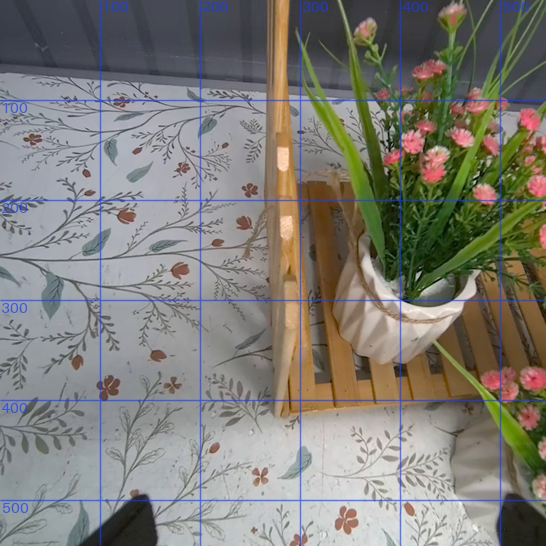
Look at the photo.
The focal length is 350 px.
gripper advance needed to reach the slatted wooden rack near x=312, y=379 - 15.4 cm
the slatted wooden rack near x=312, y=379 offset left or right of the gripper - Left: 0.9 cm
